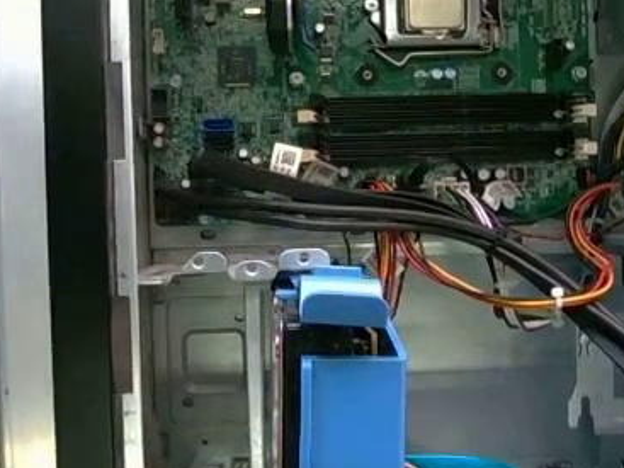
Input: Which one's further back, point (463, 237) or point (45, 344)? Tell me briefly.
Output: It's point (45, 344).
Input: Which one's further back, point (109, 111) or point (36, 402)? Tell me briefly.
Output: It's point (36, 402).
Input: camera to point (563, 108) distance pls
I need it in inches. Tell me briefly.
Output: It's about 14.5 inches away.
